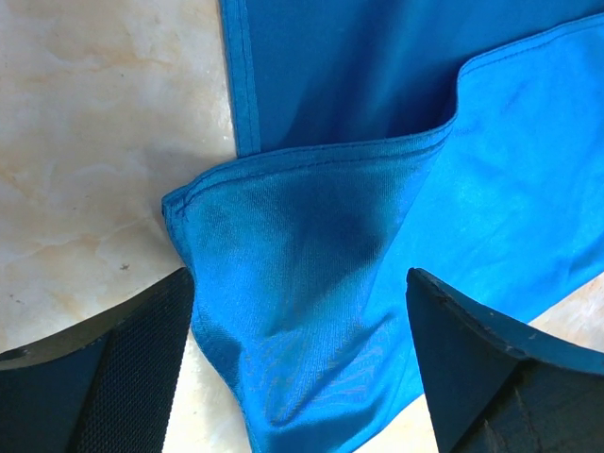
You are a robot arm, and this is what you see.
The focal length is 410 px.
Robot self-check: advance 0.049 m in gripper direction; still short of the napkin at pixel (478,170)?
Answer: Yes
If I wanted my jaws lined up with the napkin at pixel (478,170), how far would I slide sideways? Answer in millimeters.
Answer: Right by 99 mm
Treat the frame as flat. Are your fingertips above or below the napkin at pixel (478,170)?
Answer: Below
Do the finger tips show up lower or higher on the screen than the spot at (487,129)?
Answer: Lower
